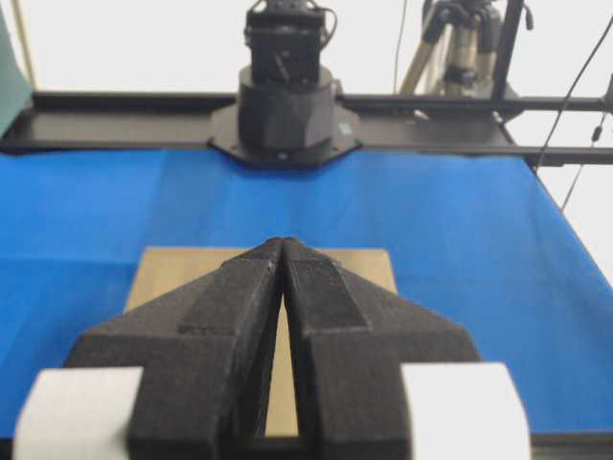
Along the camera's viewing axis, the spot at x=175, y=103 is nine hundred ninety-one millimetres out.
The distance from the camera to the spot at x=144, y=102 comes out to nine hundred ninety-three millimetres.
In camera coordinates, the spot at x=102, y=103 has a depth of nine hundred ninety-three millimetres.
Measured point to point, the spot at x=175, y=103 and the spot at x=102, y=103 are one hundred nineteen millimetres apart.
